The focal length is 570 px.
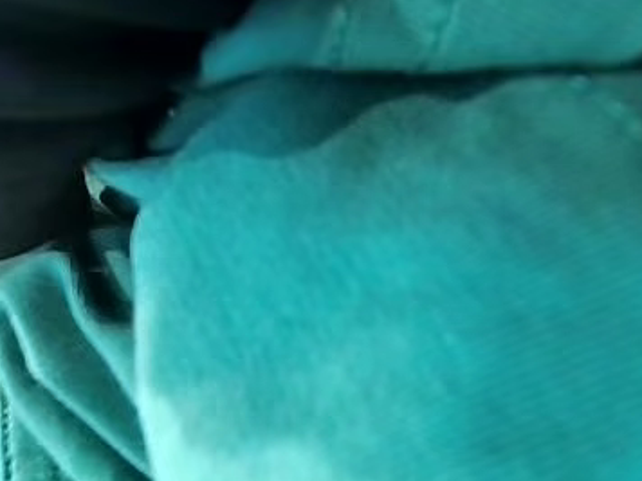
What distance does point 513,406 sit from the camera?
0.224ft

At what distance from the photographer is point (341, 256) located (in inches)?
2.91

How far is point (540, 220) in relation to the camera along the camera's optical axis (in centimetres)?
7.3

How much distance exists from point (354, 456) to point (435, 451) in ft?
0.034

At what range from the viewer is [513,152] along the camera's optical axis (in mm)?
75

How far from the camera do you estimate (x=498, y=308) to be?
0.071 m

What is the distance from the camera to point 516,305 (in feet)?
0.234

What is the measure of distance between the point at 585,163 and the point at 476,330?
2.5 cm

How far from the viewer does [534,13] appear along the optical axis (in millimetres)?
74

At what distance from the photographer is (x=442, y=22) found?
73mm

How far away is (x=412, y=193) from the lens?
75mm

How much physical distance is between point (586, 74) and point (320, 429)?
0.058m

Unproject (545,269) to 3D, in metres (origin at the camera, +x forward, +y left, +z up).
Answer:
(0.072, -0.028, -0.004)

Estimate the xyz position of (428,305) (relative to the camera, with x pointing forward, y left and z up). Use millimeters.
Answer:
(72, -14, -8)

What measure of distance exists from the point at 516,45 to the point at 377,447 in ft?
0.176

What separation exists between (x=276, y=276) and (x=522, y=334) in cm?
3.2

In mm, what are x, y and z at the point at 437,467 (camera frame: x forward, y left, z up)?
(67, -14, -27)

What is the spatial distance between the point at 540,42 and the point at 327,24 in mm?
27
